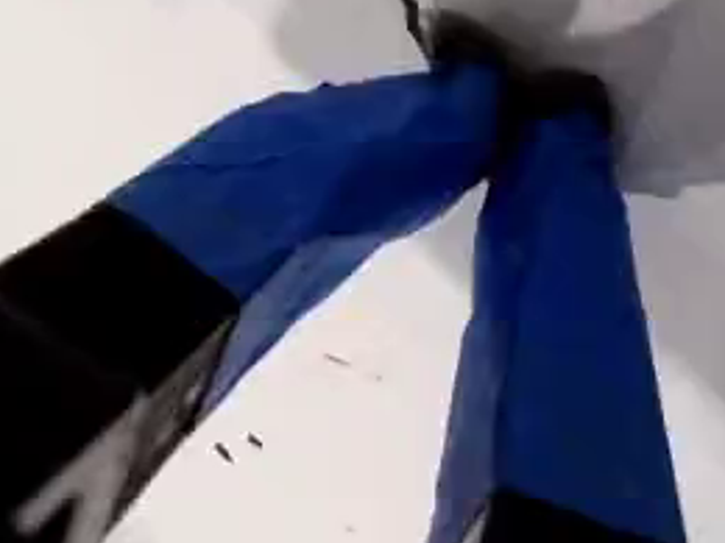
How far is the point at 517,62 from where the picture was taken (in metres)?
0.149

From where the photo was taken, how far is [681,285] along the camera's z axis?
0.501 ft

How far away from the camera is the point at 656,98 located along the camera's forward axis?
0.464 ft

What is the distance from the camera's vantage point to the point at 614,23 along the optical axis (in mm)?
139
